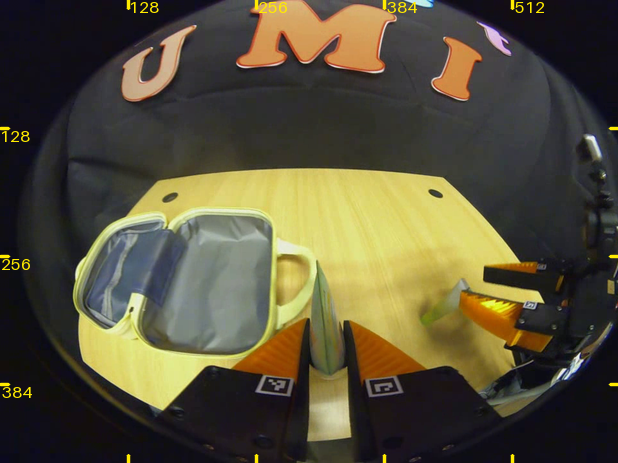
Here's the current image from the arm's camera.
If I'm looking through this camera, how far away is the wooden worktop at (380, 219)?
48.3cm.
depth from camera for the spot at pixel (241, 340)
26.4cm.
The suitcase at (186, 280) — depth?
33.4cm.
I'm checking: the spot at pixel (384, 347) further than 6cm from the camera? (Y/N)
Y.
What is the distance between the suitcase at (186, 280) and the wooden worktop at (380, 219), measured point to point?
45.8cm.
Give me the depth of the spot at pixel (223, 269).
36.6cm.
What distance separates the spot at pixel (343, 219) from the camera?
48.0cm.
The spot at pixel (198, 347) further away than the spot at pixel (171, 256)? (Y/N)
N.
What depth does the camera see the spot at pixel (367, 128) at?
52.6cm.
